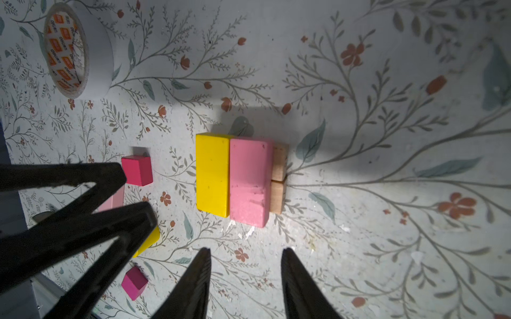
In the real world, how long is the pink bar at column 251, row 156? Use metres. 0.060 m
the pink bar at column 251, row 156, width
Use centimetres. 3.0 cm
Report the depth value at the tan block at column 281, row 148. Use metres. 0.130 m
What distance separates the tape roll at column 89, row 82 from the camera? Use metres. 0.194 m
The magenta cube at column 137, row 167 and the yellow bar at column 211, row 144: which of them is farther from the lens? the magenta cube
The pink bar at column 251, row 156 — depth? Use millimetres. 123 mm
